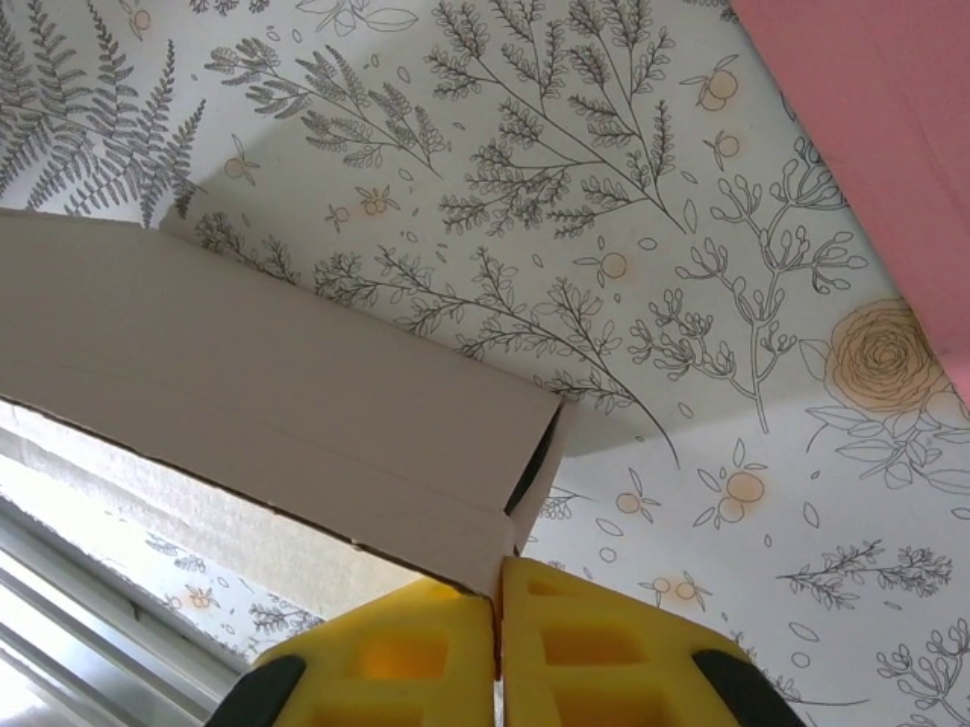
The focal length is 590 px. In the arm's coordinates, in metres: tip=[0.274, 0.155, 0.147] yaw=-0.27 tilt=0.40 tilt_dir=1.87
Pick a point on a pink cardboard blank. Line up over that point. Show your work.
Pink cardboard blank: at (873, 71)
Going straight down, the gripper lands at: (570, 421)
Offset right in the image ≈ 0.092 m
Offset up in the image ≈ 0.113 m
Image right, in the arm's axes = (cos(yaw), sin(yaw)) = (cos(-0.27), sin(-0.27)) = (0.964, -0.267)
Image up, in the arm's axes = (-sin(yaw), cos(yaw)) = (0.267, 0.964)
Move = offset right * image right + offset up * image up = 0.092 * (0.964, -0.267) + 0.113 * (0.267, 0.964) = (0.119, 0.084) m
Goal = tip + move = (0.274, 0.155) + (0.119, 0.084) = (0.393, 0.239) m
Length of the move = sqrt(0.119^2 + 0.084^2) = 0.146 m
Lined up already (within 0.02 m)? 0.146 >= 0.02, so no
